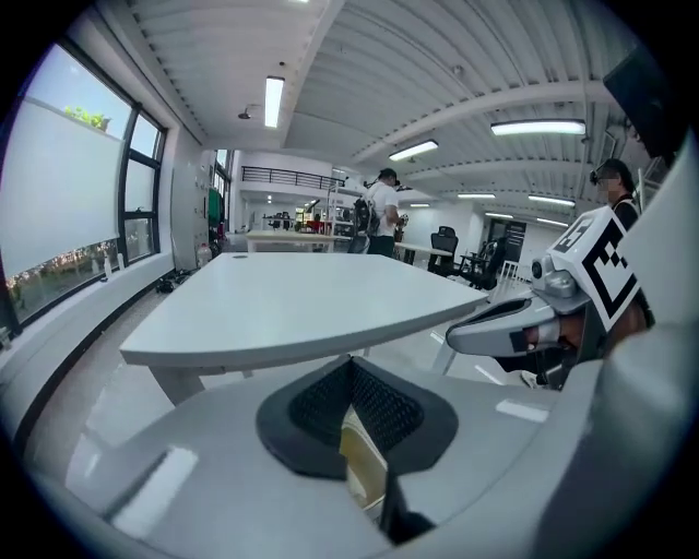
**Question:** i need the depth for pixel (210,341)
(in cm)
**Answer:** 15.1 cm

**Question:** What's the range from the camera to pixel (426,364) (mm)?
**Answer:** 1079 mm

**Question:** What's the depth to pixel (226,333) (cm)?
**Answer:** 17.0 cm

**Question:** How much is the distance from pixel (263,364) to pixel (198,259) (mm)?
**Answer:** 3114 mm

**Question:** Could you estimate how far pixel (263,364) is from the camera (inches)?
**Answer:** 6.9 in

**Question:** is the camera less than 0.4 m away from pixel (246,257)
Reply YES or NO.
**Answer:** NO

